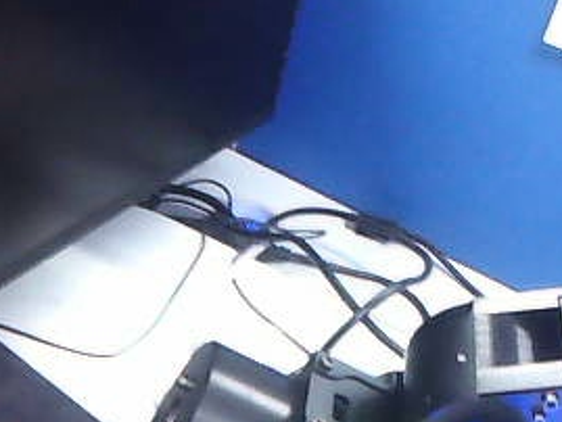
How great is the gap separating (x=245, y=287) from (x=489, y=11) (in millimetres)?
296

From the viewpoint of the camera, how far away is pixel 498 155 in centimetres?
81.3

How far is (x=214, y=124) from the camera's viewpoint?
0.59 m

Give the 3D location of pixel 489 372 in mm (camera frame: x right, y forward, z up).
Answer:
(67, 299, -52)

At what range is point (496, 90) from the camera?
78.5 cm

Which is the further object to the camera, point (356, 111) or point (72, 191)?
point (356, 111)

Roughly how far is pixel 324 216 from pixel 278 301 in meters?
0.21

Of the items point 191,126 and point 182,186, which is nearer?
point 191,126

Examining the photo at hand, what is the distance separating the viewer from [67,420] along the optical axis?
23.31 inches

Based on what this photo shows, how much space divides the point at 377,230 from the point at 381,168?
0.06 meters

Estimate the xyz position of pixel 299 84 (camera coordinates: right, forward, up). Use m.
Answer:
(0.018, 0.903, 0.120)

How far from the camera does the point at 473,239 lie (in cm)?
86.6

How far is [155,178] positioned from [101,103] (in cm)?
9.3

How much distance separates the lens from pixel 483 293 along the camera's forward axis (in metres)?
0.85

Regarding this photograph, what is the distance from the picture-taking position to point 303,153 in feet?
3.08

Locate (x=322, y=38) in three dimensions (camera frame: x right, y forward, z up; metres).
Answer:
(0.038, 0.867, 0.157)

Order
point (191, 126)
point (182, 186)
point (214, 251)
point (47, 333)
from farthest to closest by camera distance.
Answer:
point (182, 186) → point (214, 251) → point (47, 333) → point (191, 126)

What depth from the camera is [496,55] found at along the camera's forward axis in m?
0.77

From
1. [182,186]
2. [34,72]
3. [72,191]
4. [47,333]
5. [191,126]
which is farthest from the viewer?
[182,186]

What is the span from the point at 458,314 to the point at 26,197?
229 mm

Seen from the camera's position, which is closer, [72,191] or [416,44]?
[72,191]

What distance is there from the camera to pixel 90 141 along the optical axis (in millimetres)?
490

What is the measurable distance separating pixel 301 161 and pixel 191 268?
24.4 centimetres
